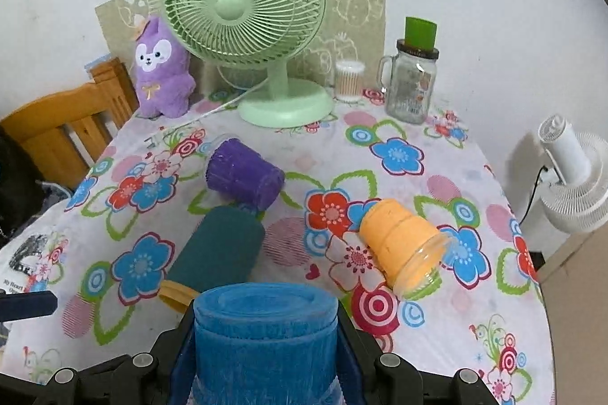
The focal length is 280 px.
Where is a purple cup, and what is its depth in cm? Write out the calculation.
Pixel: (237, 172)
Edges: (211, 155), (274, 199)
Size in the image = √((274 − 211)² + (199 − 155)²) = 77 px
Real size ≈ 8.8 cm
Depth = focal length × real size / size in the image = 280 × 8.8 / 77 = 32.0 cm
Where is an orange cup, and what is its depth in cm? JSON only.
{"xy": [408, 247], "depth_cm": 20.7}
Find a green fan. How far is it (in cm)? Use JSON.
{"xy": [254, 8], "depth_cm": 23.8}
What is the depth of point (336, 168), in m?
0.36
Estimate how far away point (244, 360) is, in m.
0.08
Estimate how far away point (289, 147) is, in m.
0.40
